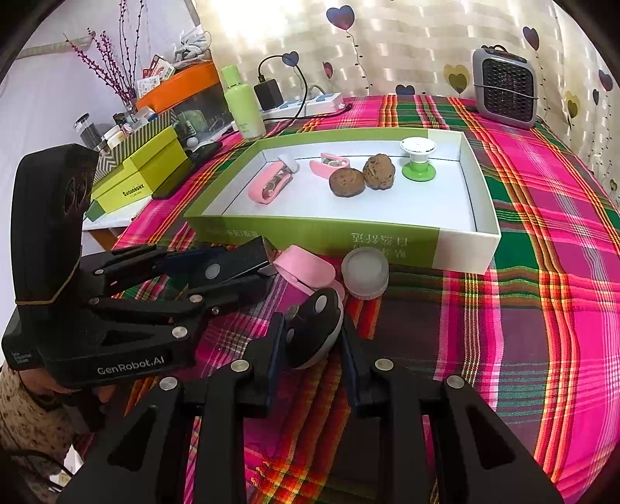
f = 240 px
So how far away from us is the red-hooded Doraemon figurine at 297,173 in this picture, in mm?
No red-hooded Doraemon figurine in view, so I can't say.
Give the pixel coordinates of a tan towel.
This photo doesn't show any tan towel.
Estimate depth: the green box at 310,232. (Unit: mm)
151 millimetres
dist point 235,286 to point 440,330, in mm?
120 millimetres
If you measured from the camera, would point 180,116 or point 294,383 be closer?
Point 294,383
